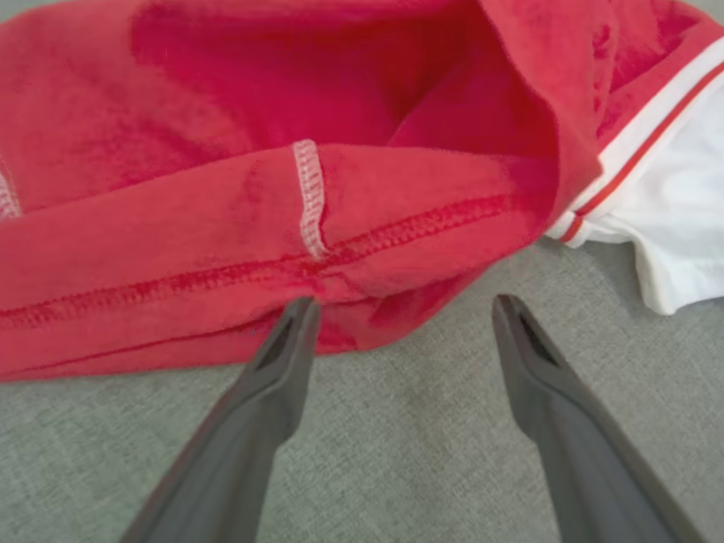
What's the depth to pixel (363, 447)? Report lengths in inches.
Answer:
Around 5.2 inches.
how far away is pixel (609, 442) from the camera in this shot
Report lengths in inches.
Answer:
I'd say 2.5 inches.
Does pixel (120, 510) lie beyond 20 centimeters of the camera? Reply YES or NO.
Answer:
NO
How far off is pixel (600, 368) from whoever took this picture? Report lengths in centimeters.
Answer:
Estimated at 14.3 centimeters.
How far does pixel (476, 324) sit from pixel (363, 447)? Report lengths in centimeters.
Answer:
About 5.4 centimeters.
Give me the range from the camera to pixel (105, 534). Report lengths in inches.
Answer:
Its depth is about 4.8 inches.
